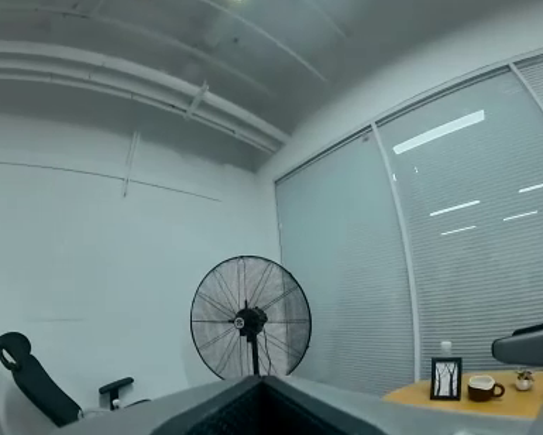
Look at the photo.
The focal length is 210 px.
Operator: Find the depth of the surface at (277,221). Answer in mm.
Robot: 2044 millimetres.
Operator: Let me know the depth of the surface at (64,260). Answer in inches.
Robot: 38.3 inches.
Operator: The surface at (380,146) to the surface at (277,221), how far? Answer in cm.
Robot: 107.2 centimetres.
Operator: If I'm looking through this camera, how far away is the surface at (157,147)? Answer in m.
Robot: 1.737 metres.
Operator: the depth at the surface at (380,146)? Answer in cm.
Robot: 144.4 centimetres.
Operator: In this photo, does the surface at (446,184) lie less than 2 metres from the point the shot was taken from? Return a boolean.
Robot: True
